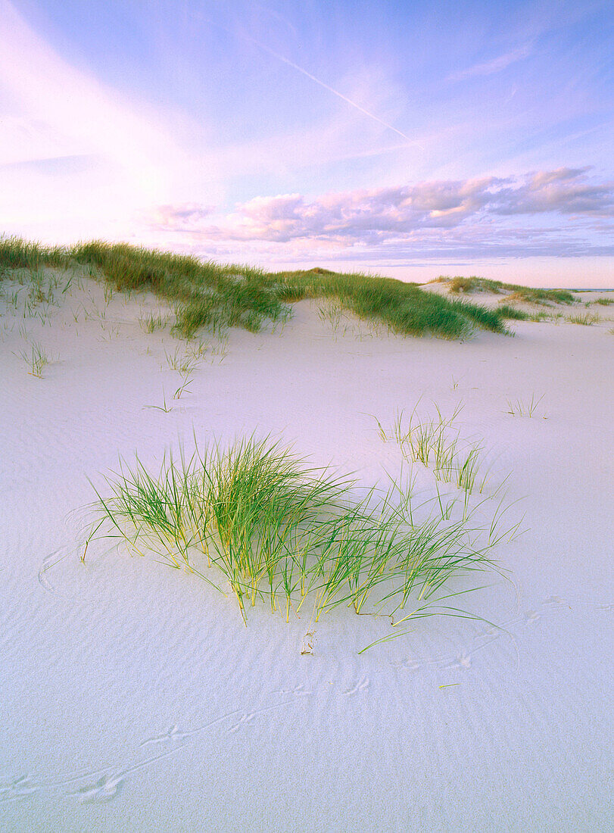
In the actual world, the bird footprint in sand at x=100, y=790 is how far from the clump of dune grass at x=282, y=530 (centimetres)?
67.6
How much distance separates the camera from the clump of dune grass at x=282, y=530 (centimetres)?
138.3
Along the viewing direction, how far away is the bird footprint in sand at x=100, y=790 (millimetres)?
843
